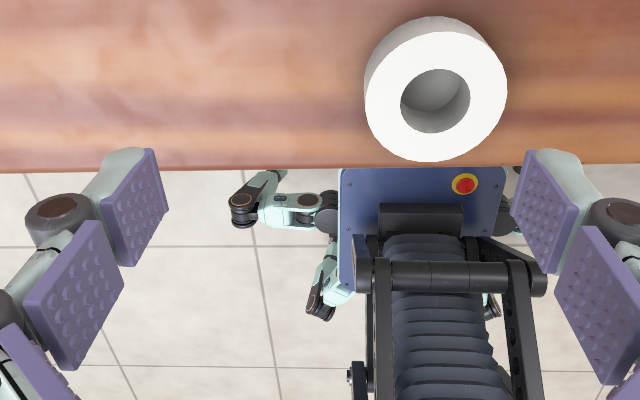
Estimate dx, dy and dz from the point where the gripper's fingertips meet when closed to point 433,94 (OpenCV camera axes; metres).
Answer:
(0.057, -0.051, 0.111)

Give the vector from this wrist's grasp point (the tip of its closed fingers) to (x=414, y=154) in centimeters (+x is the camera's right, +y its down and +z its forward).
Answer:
(4.5, -1.8, 10.4)

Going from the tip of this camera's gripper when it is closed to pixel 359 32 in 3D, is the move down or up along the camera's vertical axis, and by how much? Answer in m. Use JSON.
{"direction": "up", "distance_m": 0.078}

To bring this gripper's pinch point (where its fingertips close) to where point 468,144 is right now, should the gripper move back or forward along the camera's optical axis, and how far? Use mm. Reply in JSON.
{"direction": "forward", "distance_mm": 99}

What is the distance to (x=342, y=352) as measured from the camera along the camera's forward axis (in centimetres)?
164.9

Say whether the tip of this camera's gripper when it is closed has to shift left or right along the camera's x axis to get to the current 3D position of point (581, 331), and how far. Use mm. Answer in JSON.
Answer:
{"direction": "right", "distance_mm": 52}

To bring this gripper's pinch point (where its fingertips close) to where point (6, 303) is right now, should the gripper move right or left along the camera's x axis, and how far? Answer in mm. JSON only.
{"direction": "left", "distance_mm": 63}

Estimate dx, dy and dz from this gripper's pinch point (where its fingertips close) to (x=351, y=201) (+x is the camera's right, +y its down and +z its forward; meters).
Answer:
(0.056, 0.009, 0.755)

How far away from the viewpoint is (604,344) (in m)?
0.093

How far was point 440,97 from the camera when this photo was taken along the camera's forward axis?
0.252m

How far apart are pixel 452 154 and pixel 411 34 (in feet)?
0.216

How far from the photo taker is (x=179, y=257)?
1.412 metres

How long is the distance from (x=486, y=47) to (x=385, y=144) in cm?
6.6

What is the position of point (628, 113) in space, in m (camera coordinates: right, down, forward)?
(0.168, -0.047, 0.252)

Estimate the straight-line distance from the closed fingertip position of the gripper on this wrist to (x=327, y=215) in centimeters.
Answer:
80.8

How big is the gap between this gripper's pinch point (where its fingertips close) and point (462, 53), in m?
0.112

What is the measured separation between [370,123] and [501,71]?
6.5 centimetres

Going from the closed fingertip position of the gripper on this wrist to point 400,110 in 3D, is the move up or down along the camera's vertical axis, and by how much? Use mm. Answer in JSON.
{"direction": "up", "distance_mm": 38}

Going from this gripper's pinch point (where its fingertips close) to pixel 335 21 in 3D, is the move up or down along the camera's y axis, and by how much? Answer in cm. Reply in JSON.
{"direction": "up", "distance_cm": 8.3}

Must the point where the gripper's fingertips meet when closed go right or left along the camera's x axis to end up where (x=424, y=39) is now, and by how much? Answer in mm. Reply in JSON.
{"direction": "right", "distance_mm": 42}
